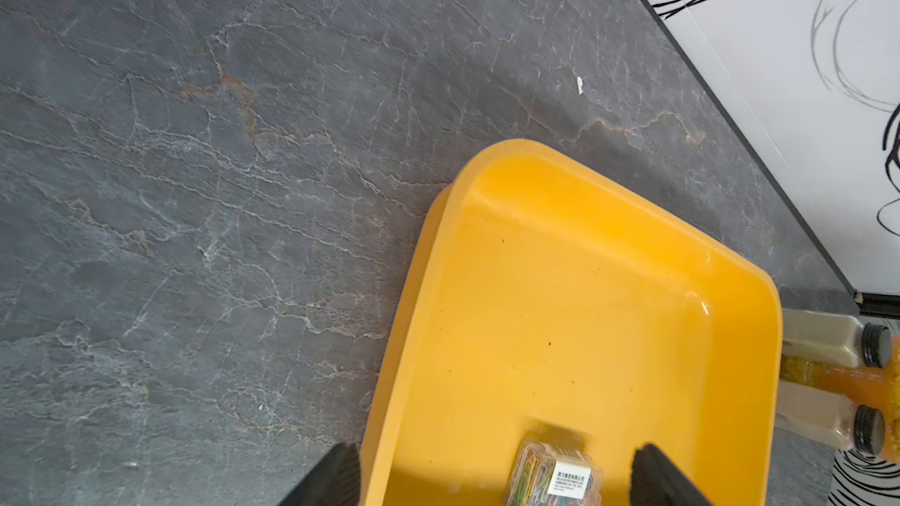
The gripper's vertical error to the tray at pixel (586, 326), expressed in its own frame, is 5 inches down.
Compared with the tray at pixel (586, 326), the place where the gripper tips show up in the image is lower.
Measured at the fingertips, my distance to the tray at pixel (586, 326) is 10 inches.
